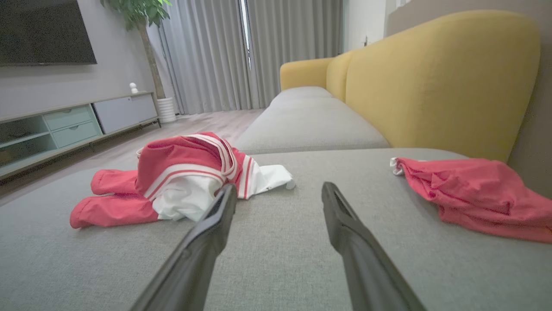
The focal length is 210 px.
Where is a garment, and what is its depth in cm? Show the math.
Location: (190, 163)
Endpoints: (172, 137), (184, 216)
Size in the image = sqrt((184 - 172)**2 + (216 - 137)**2) = 80 px
Physical size ~ 11.0 cm
Distance from the camera = focal length * physical size / size in the image = 210 * 11.0 / 80 = 28.9 cm
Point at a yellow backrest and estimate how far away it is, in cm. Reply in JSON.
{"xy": [441, 79], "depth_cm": 53.5}
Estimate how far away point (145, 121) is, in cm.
273.1
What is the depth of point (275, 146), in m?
0.71
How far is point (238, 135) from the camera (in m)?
2.24
